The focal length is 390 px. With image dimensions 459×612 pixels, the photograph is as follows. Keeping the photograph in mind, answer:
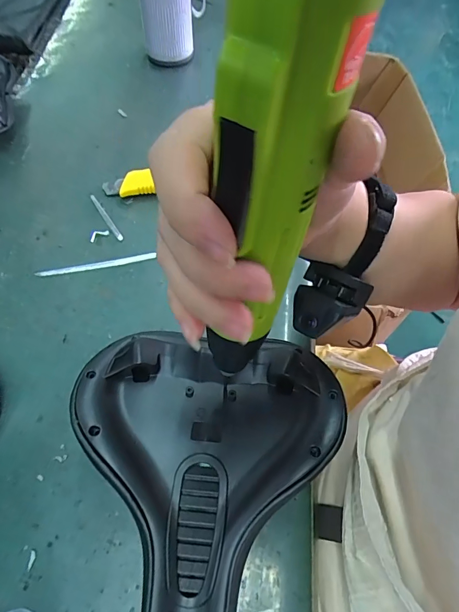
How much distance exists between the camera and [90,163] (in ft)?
1.582

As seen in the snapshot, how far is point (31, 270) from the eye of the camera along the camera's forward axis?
0.404 meters

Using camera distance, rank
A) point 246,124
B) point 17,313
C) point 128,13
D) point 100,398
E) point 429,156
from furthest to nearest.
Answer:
point 429,156 → point 128,13 → point 17,313 → point 100,398 → point 246,124

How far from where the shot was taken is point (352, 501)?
10.57 inches

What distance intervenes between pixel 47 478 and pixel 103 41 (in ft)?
2.157

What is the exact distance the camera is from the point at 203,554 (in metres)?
0.245

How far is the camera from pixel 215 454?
0.269m

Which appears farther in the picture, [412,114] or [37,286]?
[412,114]

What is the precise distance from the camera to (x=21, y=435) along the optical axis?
322 millimetres

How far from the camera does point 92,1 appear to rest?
2.290 ft

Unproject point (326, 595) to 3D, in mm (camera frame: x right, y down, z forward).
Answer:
(73, 217, 292)

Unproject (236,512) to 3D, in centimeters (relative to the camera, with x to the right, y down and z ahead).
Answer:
(0.4, 13.2, 24.9)

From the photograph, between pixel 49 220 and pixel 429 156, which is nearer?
pixel 49 220

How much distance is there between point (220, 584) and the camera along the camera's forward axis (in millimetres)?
236

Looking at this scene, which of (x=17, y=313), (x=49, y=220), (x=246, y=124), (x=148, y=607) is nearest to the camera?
(x=246, y=124)

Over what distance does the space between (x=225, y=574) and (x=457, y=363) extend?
7.23 inches

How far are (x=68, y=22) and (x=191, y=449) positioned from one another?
0.747m

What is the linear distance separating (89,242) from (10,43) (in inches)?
15.88

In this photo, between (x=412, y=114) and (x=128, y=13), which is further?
(x=412, y=114)

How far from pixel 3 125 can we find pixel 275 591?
0.565 metres

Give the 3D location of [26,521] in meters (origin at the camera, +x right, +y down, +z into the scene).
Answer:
(-0.152, 0.161, 0.291)

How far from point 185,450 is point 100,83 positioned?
1.786 feet

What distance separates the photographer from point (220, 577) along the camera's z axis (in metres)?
0.238
